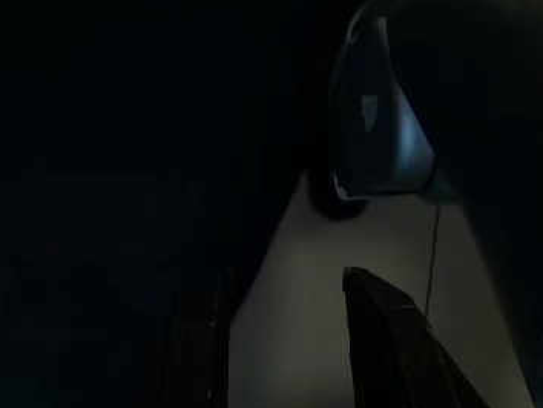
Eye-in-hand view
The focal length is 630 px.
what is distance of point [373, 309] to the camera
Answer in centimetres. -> 9.3
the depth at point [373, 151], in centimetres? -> 28.2
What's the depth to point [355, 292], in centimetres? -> 10.2
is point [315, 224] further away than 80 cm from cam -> no
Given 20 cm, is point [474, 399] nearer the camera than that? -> yes
